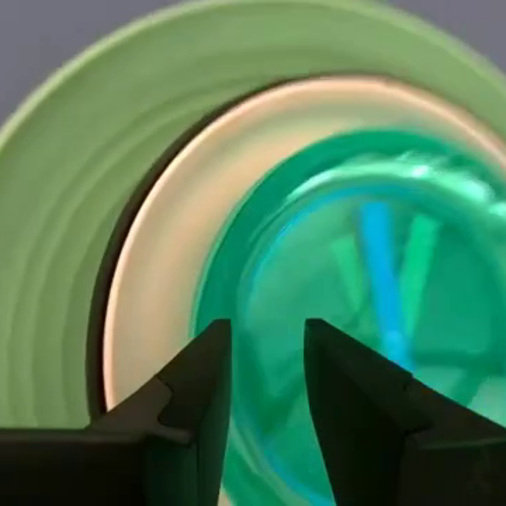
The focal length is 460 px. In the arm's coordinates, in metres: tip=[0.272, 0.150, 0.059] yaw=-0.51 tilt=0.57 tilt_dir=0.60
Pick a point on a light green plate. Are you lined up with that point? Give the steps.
Light green plate: at (205, 51)
Spot straight below the gripper: (196, 334)
Offset right in the picture ~ -0.005 m
Offset up in the picture ~ 0.101 m
Picture right, in the arm's axes = (cos(yaw), sin(yaw)) = (cos(-0.51), sin(-0.51)) = (0.873, -0.488)
Picture up, in the arm's axes = (-sin(yaw), cos(yaw)) = (0.488, 0.873)
Move = offset right * picture right + offset up * picture up = -0.005 * (0.873, -0.488) + 0.101 * (0.488, 0.873) = (0.045, 0.091) m
New position = tip + move = (0.272, 0.150) + (0.045, 0.091) = (0.317, 0.241) m
Length of the move = sqrt(0.045**2 + 0.091**2) = 0.102 m
Lined up (within 0.02 m)? 0.102 >= 0.02, so no
